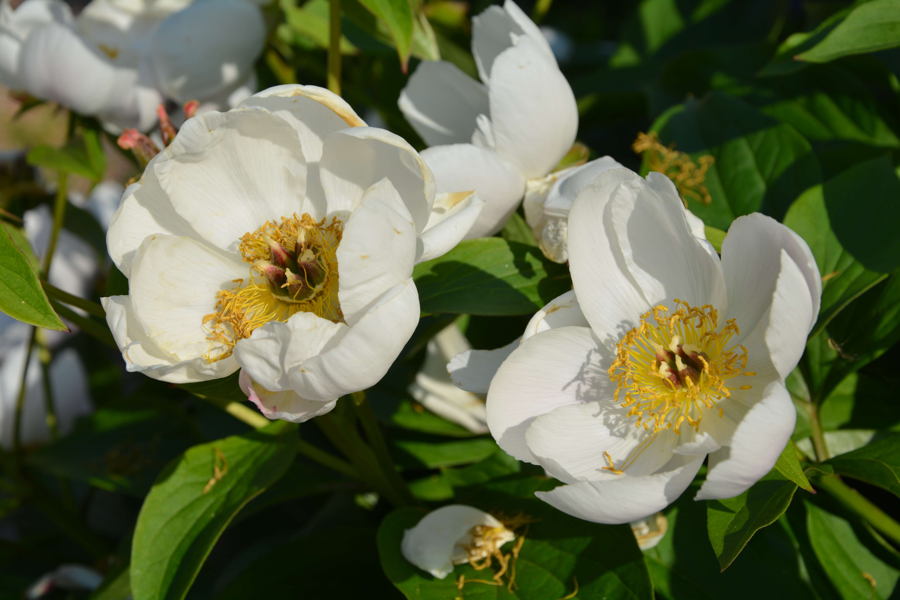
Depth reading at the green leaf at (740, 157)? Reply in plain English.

Maybe 382 millimetres.

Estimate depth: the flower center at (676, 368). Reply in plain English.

312 millimetres, roughly.

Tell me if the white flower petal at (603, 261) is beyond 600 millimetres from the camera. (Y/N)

N.

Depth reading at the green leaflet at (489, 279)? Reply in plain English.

It's 323 millimetres away.

